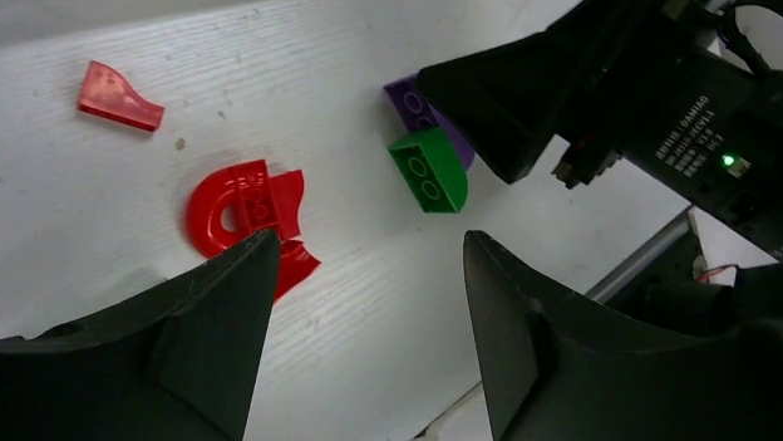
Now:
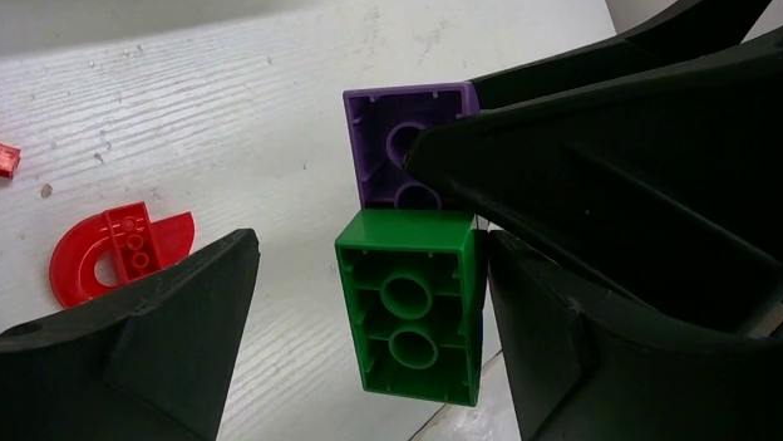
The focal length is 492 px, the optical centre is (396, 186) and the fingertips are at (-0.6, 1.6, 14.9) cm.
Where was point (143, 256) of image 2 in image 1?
[263, 208]
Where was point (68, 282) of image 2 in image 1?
[200, 228]
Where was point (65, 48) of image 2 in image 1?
[195, 11]
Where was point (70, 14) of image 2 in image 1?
out of view
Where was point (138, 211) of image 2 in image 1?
[258, 167]
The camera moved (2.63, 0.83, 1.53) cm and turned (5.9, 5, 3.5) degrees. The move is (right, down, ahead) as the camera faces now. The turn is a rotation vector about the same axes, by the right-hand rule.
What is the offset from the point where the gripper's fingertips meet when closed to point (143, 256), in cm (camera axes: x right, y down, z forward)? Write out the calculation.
In image 1: (263, 208)
Lens distortion: small
Corrected for the turn = (263, 208) rotated by (-5.9, -5, -3.5) degrees = (217, 270)
Shift in x = 217 − 143 = 74 px
Pixels from centre = 217 − 396 = -179 px
Depth = (focal length × move right − pixels from centre × move ahead) / shift = (492 × 2.63 − (-179) × 1.53) / 74 = (1293.96 − (-273.87)) / 74 = 1567.83 / 74 = 21.2 cm
Right of the camera = (x − centre x) × depth / focal length = (143 − 396) × 21.2 / 492 = -10.9 cm
Down from the camera = (y − centre y) × depth / focal length = (256 − 186) × 21.2 / 492 = 3.0 cm
Offset = (right, down, depth) − fingertips = (-10.9, 3.0, 21.2) − (-0.6, 1.6, 14.9) = (-10.3, 1.4, 6.3) cm
Would closing now pinch that exact spot? no
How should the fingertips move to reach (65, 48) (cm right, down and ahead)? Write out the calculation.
In image 1: (195, 11)
Lens distortion: small
Corrected for the turn = (195, 11) rotated by (-5.9, -5, -3.5) degrees = (141, 74)
Shift in x = 141 − 65 = 76 px
Pixels from centre = 141 − 396 = -255 px
Depth = (focal length × move right − pixels from centre × move ahead) / shift = (492 × 2.63 − (-255) × 1.53) / 76 = (1293.96 − (-390.15)) / 76 = 1684.11 / 76 = 22.2 cm
Right of the camera ≈ -15.2 cm
Down from the camera ≈ -6.3 cm
Offset = (right, down, depth) − fingertips = (-15.2, -6.3, 22.2) − (-0.6, 1.6, 14.9) = (-14.6, -7.9, 7.3) cm
Would closing now pinch that exact spot? no
